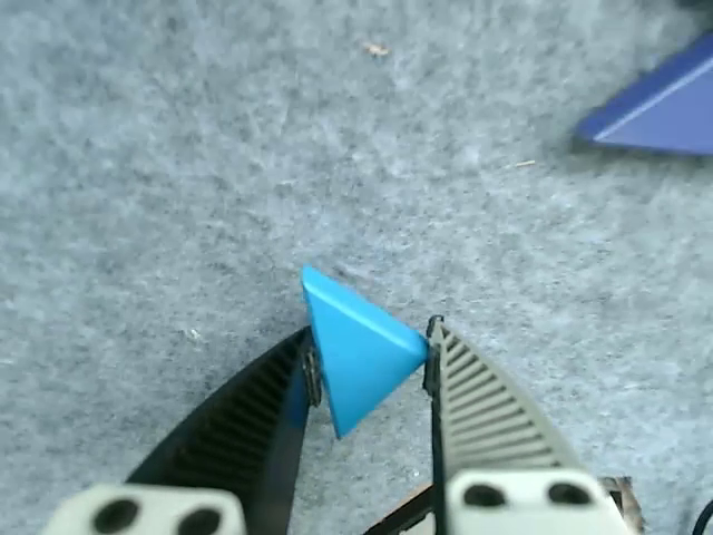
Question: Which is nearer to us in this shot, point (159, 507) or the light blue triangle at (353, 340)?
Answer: Point (159, 507)

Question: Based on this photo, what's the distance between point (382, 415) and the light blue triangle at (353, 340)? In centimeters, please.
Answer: 5.9 cm

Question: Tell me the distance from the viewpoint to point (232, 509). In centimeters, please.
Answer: 7.2 cm

